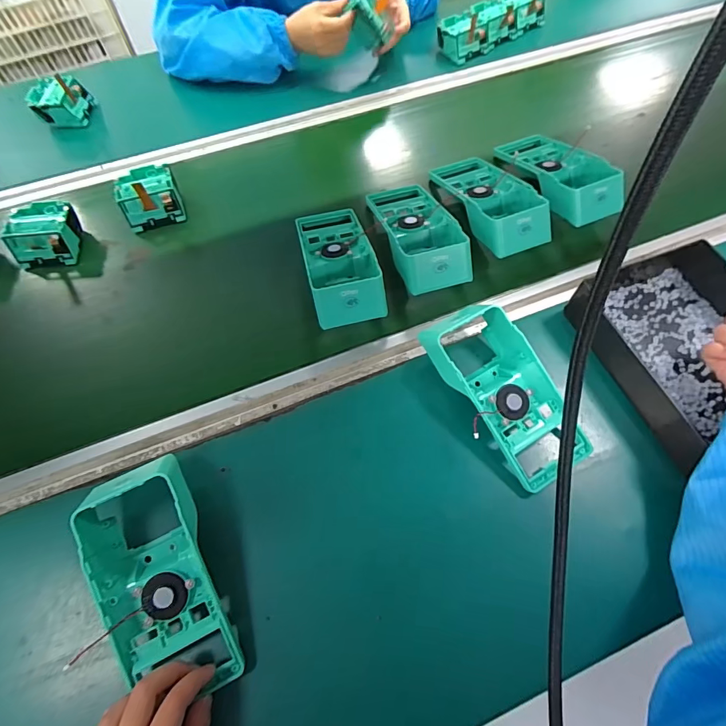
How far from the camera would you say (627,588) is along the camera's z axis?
0.352m

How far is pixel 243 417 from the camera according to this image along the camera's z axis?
16.89 inches

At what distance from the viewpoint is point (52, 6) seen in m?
1.136

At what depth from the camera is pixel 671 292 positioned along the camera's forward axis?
0.473m

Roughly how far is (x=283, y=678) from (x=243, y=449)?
19.2 cm

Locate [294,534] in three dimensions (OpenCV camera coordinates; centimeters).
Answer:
(-6.4, 16.0, 38.1)

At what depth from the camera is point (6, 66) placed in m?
1.148

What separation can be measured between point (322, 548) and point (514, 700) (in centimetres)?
19.1

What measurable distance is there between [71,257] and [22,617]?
1.348 ft

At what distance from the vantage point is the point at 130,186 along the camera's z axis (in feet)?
1.767

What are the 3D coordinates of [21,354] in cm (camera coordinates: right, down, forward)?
(-50.0, -1.2, 59.9)

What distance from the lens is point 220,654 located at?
331 mm

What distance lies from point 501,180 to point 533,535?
44.4cm

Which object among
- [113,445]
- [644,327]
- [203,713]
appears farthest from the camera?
[644,327]

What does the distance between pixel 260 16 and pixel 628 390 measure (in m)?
0.756

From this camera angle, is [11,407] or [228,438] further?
[11,407]

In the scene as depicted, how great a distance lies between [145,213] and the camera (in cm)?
55.0

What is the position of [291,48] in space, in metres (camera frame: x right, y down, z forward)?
(-0.117, -0.516, 0.672)

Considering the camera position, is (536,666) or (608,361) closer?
(536,666)

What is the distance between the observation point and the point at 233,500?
0.385m

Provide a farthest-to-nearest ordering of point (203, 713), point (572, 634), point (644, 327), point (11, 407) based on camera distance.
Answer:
1. point (11, 407)
2. point (644, 327)
3. point (572, 634)
4. point (203, 713)

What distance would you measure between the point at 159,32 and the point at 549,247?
715mm
